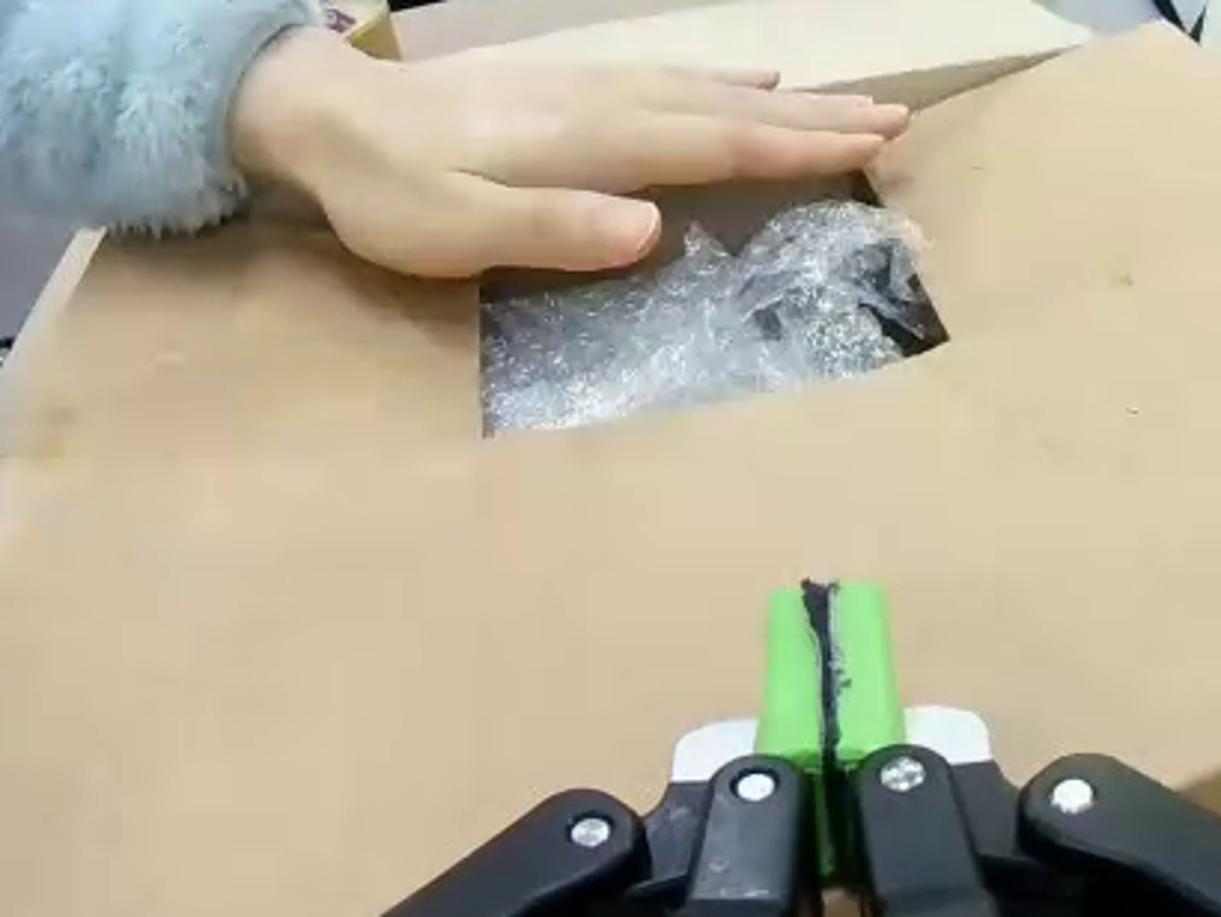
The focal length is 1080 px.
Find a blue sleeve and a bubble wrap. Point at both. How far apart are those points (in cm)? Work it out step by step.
Blue sleeve: at (37, 49), depth ~ 24.0 cm
Bubble wrap: at (713, 326), depth ~ 24.2 cm
Gap in the image plane ~ 20.0 cm
Depth gap = 24.2 - 24.0 = 0.2 cm
Straight-line distance = sqrt(gap in the image plane**2 + depth gap**2) = sqrt(20.0**2 + 0.2**2) = 20.0 cm
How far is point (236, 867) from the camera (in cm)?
13.1
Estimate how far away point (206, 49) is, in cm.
25.0
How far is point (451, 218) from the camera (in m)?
0.24
